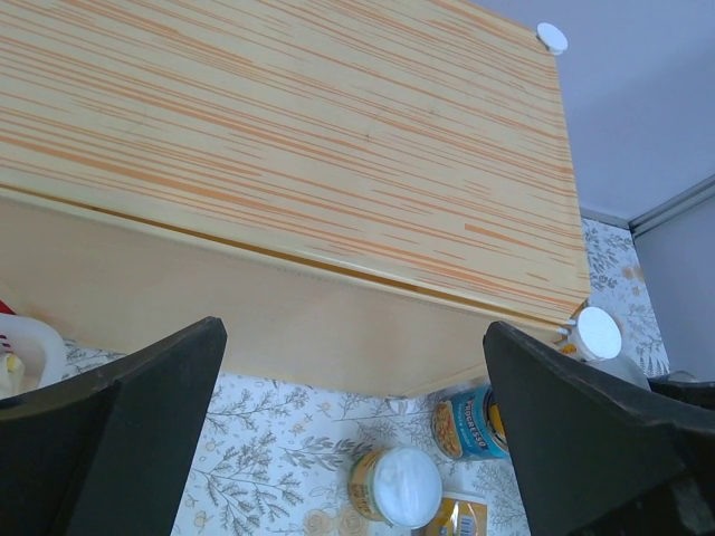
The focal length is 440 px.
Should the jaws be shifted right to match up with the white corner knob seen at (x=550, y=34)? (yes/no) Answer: Yes
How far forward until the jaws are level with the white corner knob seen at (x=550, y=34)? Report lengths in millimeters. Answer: ~363 millimeters
